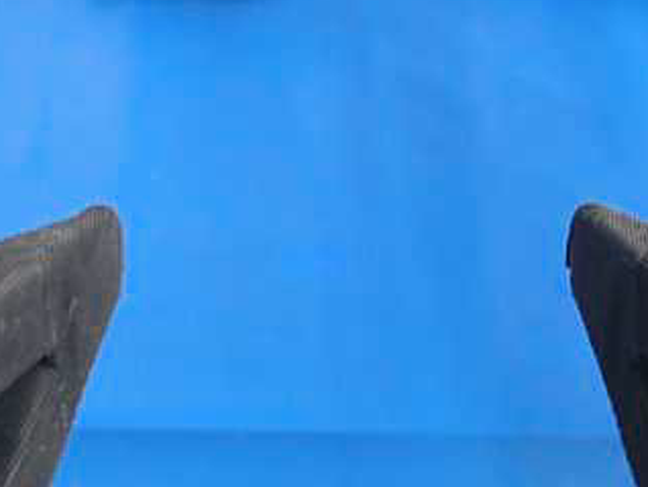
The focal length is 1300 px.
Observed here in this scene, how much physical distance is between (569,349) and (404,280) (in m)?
0.070

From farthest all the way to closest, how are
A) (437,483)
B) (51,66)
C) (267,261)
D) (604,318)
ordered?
(51,66) → (267,261) → (437,483) → (604,318)

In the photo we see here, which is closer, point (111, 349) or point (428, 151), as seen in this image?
point (111, 349)

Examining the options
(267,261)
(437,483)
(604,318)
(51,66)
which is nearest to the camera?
(604,318)

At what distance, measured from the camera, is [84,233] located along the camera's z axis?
0.152 meters

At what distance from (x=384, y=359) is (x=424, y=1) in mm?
218

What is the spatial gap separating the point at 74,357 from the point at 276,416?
329 millimetres

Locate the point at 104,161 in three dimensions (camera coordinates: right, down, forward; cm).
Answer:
(-9.2, -3.4, 54.7)

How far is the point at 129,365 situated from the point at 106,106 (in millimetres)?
136

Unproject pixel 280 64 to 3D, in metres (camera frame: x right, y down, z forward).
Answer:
(-0.020, -0.083, 0.597)

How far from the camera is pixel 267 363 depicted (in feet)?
1.612

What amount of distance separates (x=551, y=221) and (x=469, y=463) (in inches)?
5.01

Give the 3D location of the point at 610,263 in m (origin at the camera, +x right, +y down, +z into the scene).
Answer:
(0.032, 0.002, 0.146)

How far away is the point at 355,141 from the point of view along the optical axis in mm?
570

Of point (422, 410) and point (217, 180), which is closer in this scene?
point (422, 410)

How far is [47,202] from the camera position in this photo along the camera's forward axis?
1.735 ft

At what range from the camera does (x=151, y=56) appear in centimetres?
59.1

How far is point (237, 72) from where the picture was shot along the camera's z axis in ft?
1.937

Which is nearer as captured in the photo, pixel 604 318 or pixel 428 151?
pixel 604 318

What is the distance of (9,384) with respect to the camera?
134mm

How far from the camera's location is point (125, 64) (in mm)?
585

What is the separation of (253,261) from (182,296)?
3.4 cm

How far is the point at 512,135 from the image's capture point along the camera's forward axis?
0.584 meters
